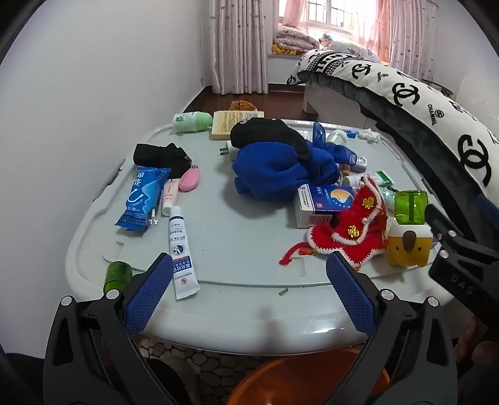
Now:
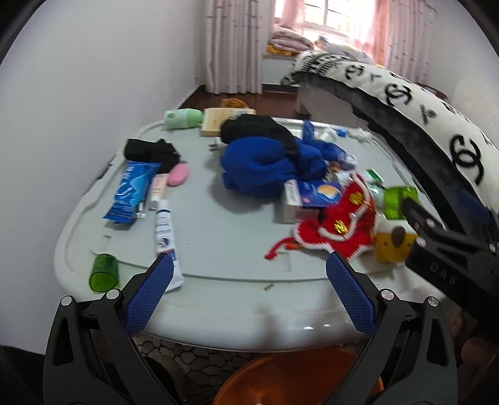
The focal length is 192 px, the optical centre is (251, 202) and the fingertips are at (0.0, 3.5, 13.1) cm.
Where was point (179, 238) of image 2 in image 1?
[193, 245]
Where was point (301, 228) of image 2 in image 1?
[314, 233]
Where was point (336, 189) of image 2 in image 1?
[348, 193]
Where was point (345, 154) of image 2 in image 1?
[356, 156]
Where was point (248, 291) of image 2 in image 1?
[263, 297]
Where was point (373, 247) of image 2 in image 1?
[384, 250]
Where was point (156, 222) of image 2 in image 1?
[170, 229]
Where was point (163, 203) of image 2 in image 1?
[176, 209]
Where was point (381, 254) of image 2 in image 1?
[392, 257]
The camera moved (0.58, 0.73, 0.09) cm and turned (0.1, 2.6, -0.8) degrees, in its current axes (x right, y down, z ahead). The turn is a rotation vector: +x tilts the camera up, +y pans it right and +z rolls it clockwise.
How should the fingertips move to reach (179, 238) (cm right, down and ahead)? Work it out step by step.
In image 1: (193, 245)
Lens distortion: small
Corrected for the turn = (193, 245) rotated by (-0.1, -2.6, 0.8) degrees = (183, 245)
Shift in y = 245 - 238 = 7 px, too small to triangulate
Depth ≈ 21.1 cm
Right of the camera ≈ -8.3 cm
Down from the camera ≈ 4.2 cm
From the fingertips = (right, down, depth) - fingertips = (-8.3, 4.2, 21.1) - (0.0, 3.5, 13.1) = (-8.3, 0.7, 8.0) cm
Between the fingers? no
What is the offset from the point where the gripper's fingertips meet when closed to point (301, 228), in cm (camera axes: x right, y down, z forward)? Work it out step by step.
In image 1: (314, 233)
Lens distortion: small
Corrected for the turn = (314, 233) rotated by (-0.1, -2.6, 0.8) degrees = (304, 234)
Shift in y = 234 - 228 = 6 px, too small to triangulate
Depth ≈ 21.4 cm
Right of the camera ≈ 5.8 cm
Down from the camera ≈ 3.0 cm
From the fingertips = (right, down, depth) - fingertips = (5.8, 3.0, 21.4) - (0.0, 3.5, 13.1) = (5.8, -0.5, 8.3) cm
Between the fingers? no
